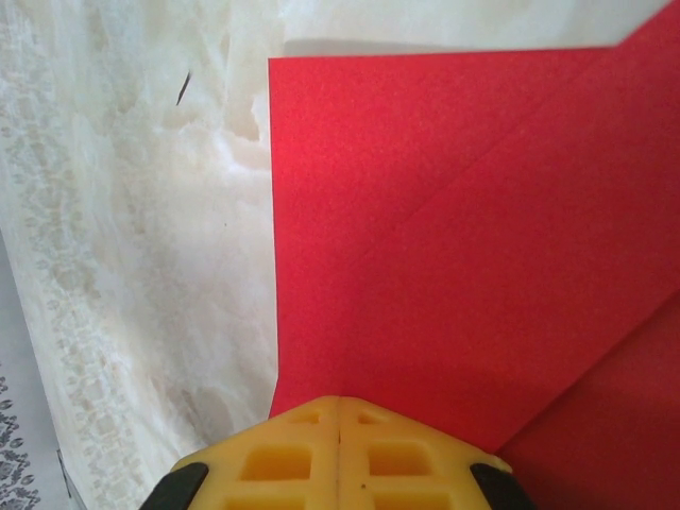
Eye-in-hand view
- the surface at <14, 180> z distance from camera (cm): 34.2
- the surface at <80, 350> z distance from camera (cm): 30.1
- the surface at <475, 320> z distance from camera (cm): 6.7
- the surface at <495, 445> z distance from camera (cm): 7.0
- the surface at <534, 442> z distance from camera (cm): 6.6
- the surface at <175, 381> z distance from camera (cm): 16.9
